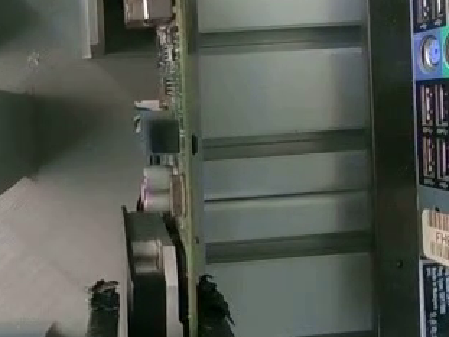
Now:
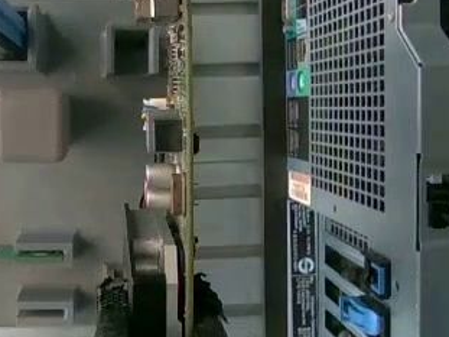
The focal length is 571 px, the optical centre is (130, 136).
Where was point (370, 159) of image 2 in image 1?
out of view
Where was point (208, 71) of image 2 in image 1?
[268, 42]
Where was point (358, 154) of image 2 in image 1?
out of view
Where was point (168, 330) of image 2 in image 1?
moved
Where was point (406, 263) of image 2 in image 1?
out of view
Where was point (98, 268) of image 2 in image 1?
out of view
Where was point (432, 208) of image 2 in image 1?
out of view
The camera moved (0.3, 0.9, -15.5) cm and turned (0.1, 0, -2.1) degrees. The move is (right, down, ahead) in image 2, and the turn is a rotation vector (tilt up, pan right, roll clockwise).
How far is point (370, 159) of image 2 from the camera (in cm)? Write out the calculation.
In image 1: out of view, so can't triangulate
Depth ~ 24.8 cm
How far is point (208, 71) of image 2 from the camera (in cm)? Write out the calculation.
In image 1: (268, 42)
Lens distortion: small
Without the rotation = (268, 42) rotated by (-0.1, 0, 2.1) degrees = (271, 48)
Parallax in x = 271 - 208 = 63 px
Pixels from centre = 271 - 130 = 141 px
Depth = (focal length * move right - pixels from centre * move ahead) / parallax = (571 * 0.3 - 141 * (-15.5)) / 63 = (171.3 - (-2185.5)) / 63 = 2356.8 / 63 = 37.4 cm
